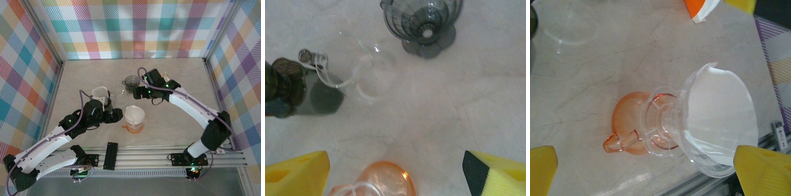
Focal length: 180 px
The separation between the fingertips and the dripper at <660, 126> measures 132 millimetres.
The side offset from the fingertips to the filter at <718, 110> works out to 80 millimetres right.
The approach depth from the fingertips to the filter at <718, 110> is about 91 millimetres.
